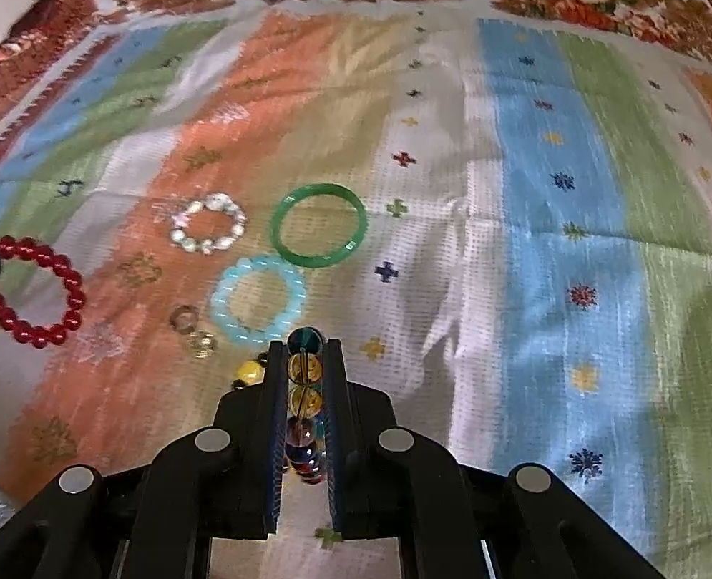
pixel [439, 265] range from camera - 302 mm
pixel [563, 264] distance from lens - 296 mm
distance from pixel [236, 26] to pixel [522, 449] - 638 mm
nearer the camera, pixel [421, 129] or pixel [325, 360] - pixel [325, 360]
